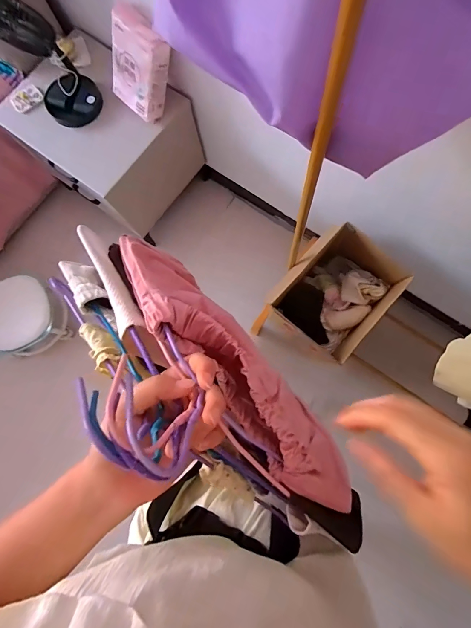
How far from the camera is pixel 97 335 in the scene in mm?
321

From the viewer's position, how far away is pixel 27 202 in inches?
53.24

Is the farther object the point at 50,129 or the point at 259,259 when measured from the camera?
the point at 259,259

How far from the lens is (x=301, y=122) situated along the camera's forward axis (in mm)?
425

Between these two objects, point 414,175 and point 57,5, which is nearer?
point 414,175

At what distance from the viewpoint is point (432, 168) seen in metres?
0.740

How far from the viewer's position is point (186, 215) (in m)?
1.457

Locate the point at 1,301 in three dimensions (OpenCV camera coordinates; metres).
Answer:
(-0.838, -0.054, 1.268)

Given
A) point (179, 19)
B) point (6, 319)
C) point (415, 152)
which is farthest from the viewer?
point (6, 319)

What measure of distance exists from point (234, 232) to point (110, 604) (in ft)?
4.769

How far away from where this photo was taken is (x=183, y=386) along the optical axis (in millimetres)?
261

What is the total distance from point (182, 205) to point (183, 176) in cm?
18.5

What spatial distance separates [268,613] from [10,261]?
5.144ft

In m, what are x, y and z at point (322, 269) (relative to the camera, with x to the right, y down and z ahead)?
(0.299, -0.156, 1.121)

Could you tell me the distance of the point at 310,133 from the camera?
1.452 ft

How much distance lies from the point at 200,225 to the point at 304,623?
140.5 centimetres

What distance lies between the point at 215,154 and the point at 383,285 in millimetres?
832

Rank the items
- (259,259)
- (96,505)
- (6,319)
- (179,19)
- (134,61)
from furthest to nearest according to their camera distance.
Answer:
1. (259,259)
2. (6,319)
3. (134,61)
4. (179,19)
5. (96,505)

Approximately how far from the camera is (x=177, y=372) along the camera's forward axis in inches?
11.16

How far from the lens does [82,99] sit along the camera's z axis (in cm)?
97.8

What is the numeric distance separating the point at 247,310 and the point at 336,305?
2.249 feet

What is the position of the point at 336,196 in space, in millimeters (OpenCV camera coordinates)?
(275, -323, 881)

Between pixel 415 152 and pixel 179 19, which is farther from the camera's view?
pixel 415 152
